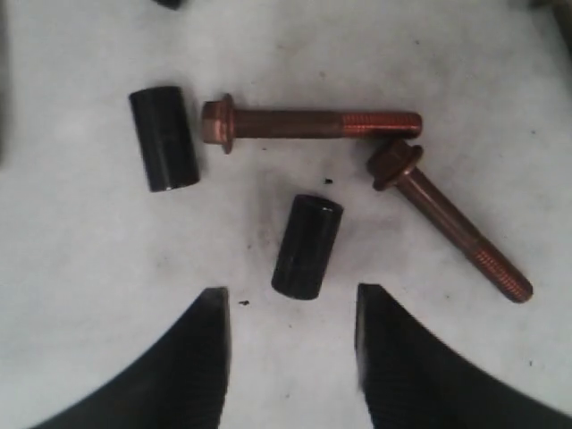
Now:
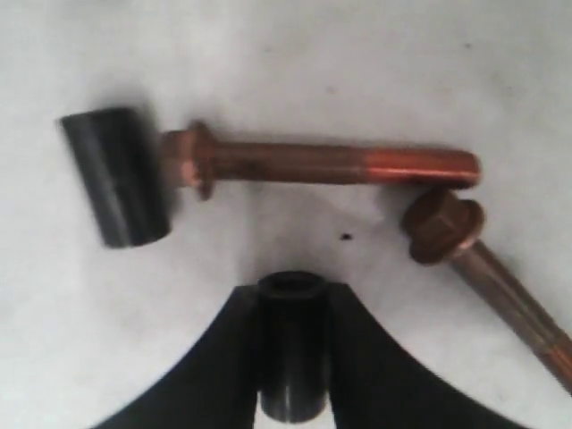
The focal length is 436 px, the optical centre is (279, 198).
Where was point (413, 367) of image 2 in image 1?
on the gripper
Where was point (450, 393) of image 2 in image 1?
on the gripper
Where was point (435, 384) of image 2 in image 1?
on the gripper
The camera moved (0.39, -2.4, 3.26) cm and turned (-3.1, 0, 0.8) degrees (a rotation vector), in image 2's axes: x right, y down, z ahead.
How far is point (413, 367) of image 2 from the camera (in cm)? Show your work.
In image 1: it moves with the camera, so can't triangulate
Depth ≈ 7.7 cm
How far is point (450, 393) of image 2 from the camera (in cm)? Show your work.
In image 1: it moves with the camera, so can't triangulate
Depth ≈ 6.9 cm
